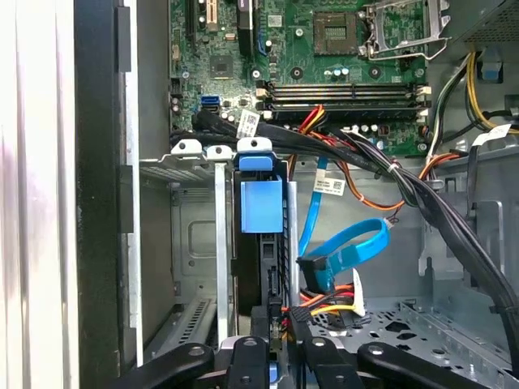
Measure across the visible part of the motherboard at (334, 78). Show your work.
Real span ≈ 24.1 cm
Edge pixels: (170, 78), (425, 78)
Apparent span = 425 - 170 = 255 px
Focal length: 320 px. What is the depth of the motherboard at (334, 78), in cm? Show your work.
Distance = focal length × real span / apparent span = 320 × 24.1 / 255 = 30.2 cm
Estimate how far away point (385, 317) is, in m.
0.293
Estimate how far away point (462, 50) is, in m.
0.292
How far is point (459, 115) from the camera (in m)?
0.314
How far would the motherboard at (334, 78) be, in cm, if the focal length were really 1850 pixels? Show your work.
Distance = focal length × real span / apparent span = 1850 × 24.1 / 255 = 174.8 cm
